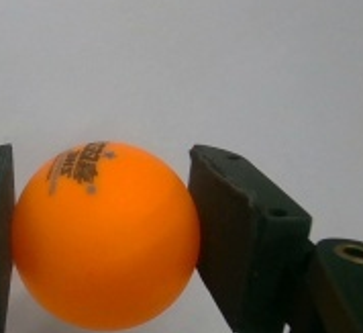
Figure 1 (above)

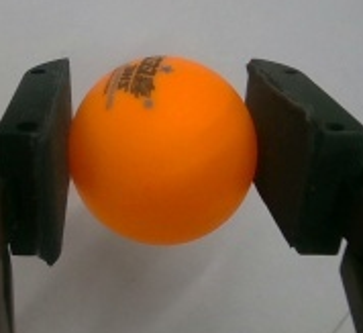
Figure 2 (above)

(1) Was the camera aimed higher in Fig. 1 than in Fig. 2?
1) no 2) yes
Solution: 2
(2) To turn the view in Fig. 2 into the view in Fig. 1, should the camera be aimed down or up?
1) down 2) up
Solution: 2
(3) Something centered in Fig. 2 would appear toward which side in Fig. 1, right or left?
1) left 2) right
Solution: 1
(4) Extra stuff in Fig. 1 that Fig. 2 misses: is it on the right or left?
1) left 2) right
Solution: 2
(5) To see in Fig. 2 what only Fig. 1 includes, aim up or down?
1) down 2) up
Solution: 2
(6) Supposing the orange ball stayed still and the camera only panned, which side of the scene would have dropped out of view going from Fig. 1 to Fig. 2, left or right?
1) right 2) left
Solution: 1
